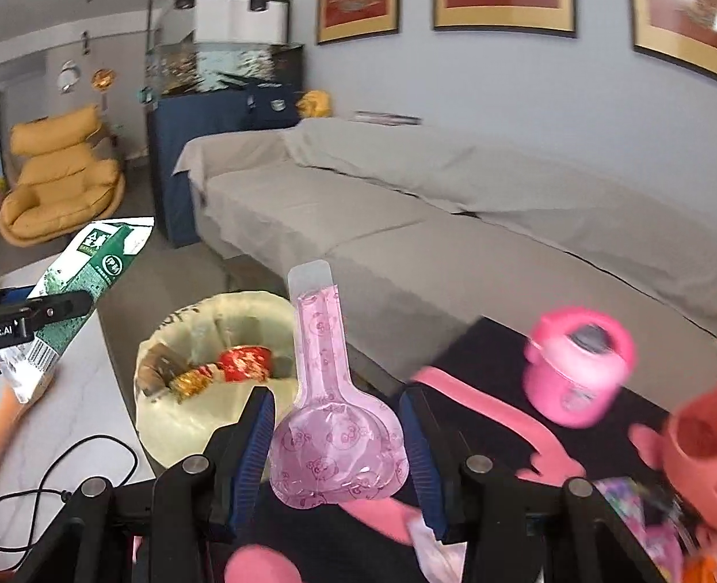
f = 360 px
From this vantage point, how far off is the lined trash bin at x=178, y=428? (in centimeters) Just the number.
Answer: 28.6
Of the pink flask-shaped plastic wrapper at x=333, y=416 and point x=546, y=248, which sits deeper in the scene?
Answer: point x=546, y=248
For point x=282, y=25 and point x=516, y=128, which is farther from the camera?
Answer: point x=282, y=25
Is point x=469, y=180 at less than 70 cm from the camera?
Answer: no
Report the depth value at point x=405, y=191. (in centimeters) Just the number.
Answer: 143.5
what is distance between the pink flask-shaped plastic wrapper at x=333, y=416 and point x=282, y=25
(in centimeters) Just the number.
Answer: 278.3
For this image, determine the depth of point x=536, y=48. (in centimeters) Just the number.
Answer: 101.9
